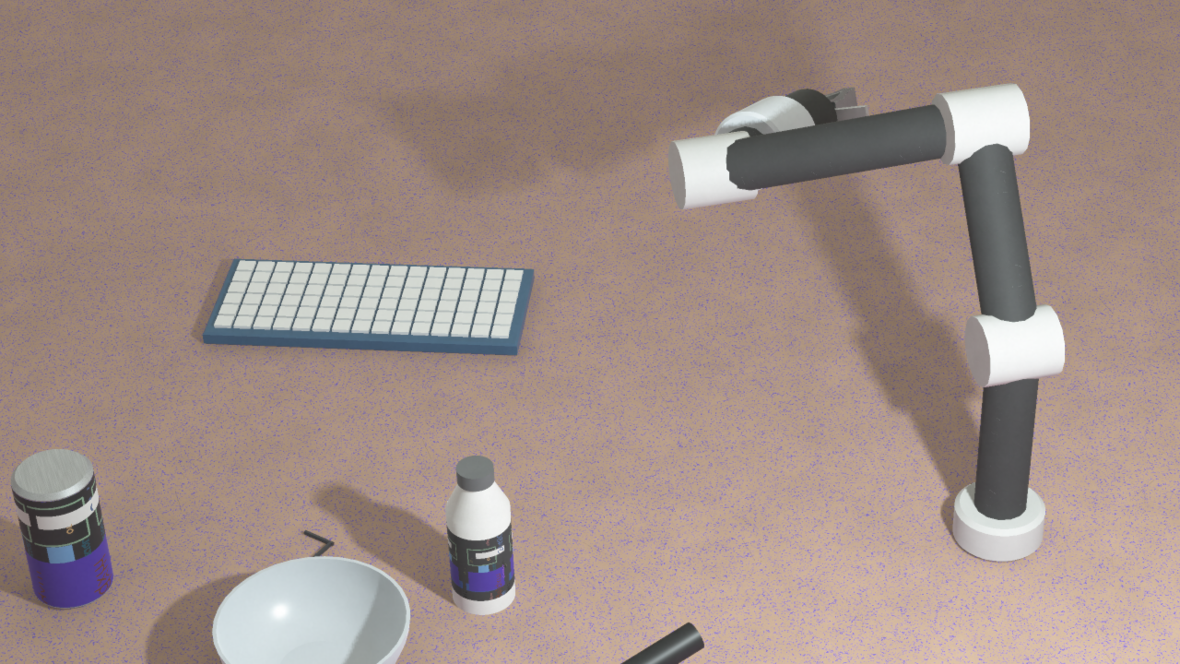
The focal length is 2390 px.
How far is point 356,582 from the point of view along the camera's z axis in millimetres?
1933

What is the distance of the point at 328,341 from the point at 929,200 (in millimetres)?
640

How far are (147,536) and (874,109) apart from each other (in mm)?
978

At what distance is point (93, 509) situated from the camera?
193.5 centimetres

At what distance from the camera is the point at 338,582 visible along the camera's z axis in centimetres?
193.8

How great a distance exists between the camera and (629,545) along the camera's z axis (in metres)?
2.017

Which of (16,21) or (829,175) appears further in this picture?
(16,21)

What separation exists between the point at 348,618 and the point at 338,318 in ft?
1.387

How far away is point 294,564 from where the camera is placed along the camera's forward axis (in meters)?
1.932

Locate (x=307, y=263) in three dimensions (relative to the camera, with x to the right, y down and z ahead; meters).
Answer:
(-0.278, -0.068, 2.355)

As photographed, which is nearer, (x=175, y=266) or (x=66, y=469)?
(x=66, y=469)

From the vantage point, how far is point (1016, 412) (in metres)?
1.912

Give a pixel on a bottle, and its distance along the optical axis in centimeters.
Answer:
(479, 539), 190.6 centimeters

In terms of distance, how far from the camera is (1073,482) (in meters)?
2.068

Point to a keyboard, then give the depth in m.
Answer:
[371,306], 2.290 m

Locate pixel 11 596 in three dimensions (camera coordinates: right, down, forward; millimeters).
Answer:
(-481, 219, 1987)

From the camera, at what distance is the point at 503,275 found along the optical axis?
2.333m

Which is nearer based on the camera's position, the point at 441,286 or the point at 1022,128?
the point at 1022,128

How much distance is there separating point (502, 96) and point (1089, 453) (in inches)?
33.45
